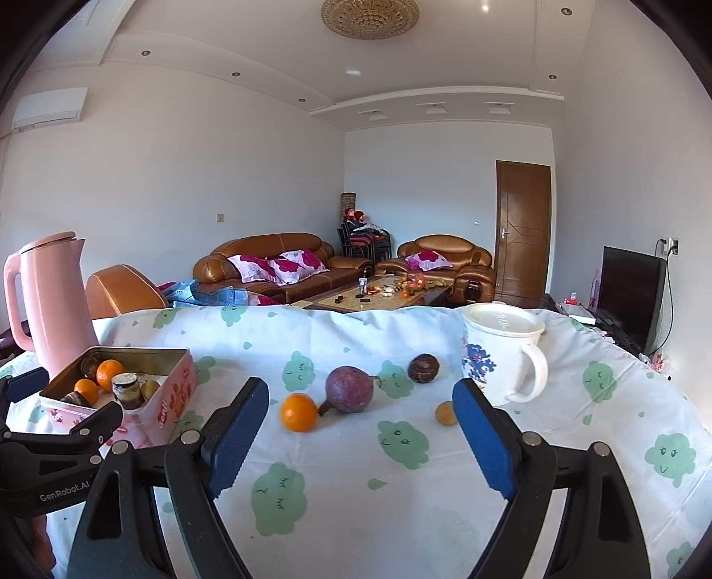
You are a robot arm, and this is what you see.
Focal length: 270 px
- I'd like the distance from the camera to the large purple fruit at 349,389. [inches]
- roughly 9.9 inches
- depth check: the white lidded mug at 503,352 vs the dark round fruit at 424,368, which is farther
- the dark round fruit
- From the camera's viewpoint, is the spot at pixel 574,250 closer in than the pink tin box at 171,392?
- no
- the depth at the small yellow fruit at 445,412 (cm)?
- roughly 24.6 centimeters
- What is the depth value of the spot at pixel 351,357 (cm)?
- roughly 35.6 centimeters
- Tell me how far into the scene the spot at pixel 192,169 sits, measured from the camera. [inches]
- roughly 85.8 inches
